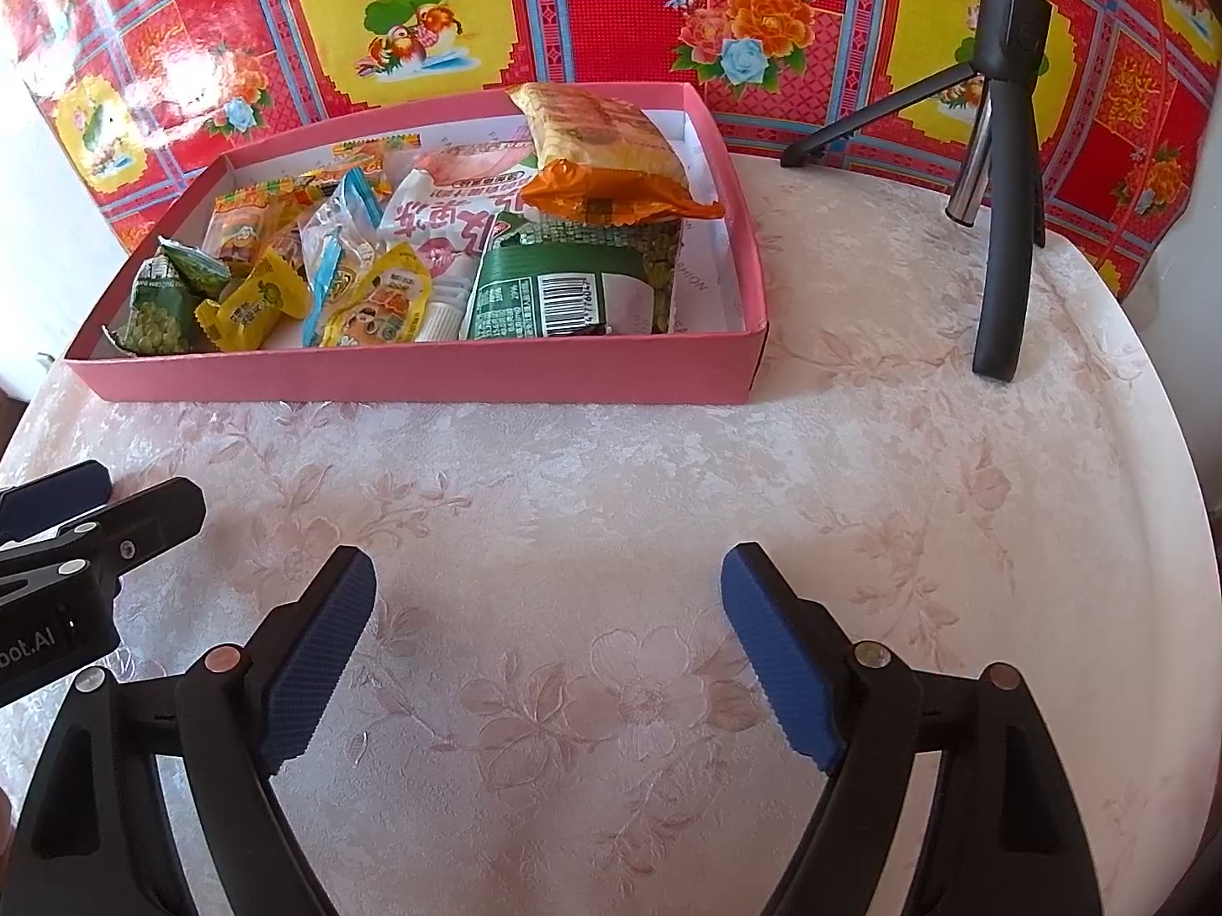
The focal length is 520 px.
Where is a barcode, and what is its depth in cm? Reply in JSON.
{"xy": [565, 293], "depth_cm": 12.8}
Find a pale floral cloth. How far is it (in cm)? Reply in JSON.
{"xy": [547, 749], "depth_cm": 9.9}
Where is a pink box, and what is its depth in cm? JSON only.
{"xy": [710, 365], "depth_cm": 12.7}
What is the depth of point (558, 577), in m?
0.122
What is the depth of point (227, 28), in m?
0.191
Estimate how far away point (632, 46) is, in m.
0.196
